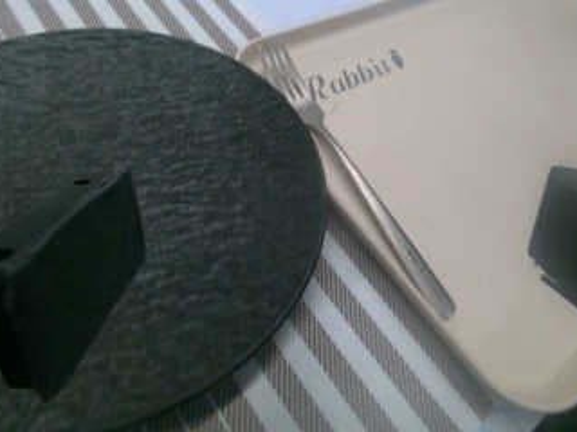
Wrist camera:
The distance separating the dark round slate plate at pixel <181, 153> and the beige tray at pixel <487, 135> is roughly 0.201 m.
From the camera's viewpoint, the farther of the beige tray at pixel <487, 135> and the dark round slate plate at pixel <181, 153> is the beige tray.
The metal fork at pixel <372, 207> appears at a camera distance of 0.213 m.
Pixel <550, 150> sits 0.261 m from the camera.
